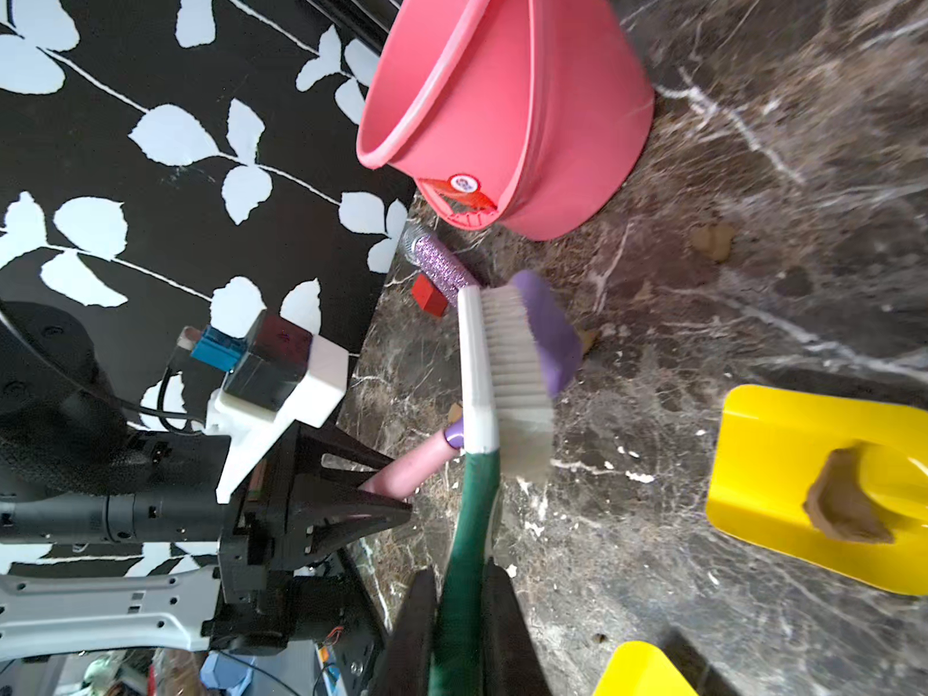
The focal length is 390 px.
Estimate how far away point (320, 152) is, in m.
0.68
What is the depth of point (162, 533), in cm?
20.7
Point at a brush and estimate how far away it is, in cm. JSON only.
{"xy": [506, 402], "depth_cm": 11.9}
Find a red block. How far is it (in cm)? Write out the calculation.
Location: (428, 298)
Endpoints: (414, 281), (443, 314)
Size in the image = √((443 - 414)² + (314 - 281)²) = 44 px
Actual size ≈ 6.0 cm
Distance = focal length × actual size / size in the image = 390 × 6.0 / 44 = 53.2 cm
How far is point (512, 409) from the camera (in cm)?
11.7
